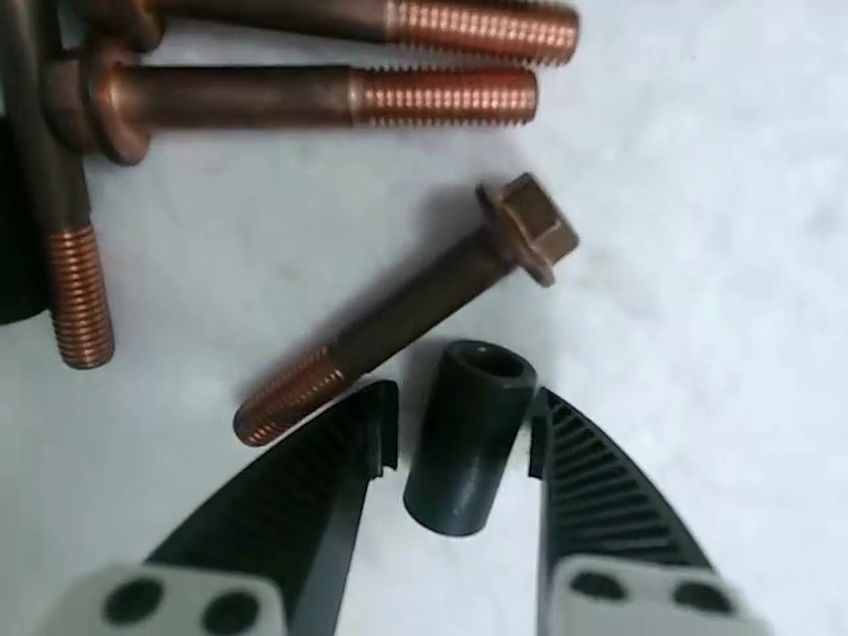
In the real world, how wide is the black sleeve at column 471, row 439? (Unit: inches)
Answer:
Probably around 0.7 inches.
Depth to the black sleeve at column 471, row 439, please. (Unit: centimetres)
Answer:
That's 11.9 centimetres.
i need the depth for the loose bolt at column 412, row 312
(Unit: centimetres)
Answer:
Approximately 11.6 centimetres.
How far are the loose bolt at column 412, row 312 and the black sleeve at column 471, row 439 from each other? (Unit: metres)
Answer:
That's roughly 0.028 metres.
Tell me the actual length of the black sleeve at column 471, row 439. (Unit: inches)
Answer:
It measures roughly 1.6 inches.
